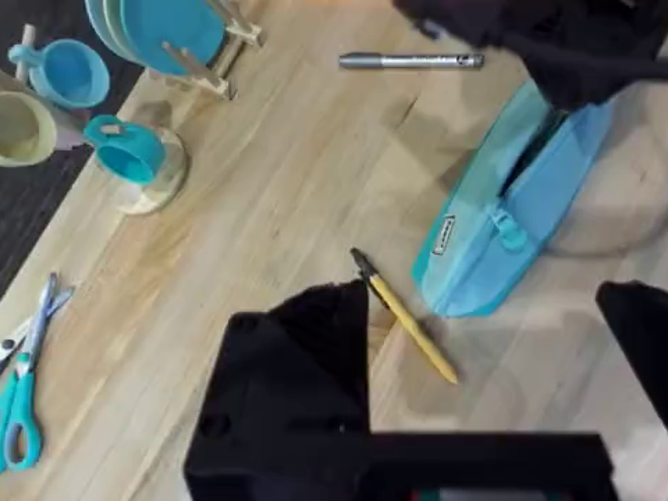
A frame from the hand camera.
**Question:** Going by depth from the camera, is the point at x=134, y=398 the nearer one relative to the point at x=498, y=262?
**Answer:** no

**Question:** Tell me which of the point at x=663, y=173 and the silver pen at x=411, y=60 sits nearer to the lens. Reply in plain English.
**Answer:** The point at x=663, y=173.

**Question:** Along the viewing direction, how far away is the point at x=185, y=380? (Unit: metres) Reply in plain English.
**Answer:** Its depth is about 0.495 m.

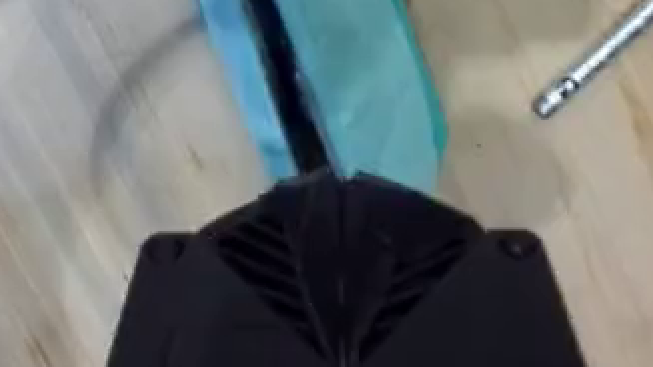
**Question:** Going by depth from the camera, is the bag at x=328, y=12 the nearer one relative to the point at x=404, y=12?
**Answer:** yes

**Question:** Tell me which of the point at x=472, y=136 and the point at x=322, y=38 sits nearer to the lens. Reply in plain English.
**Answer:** The point at x=322, y=38.

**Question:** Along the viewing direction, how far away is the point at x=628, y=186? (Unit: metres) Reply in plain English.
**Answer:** Its depth is about 0.380 m.

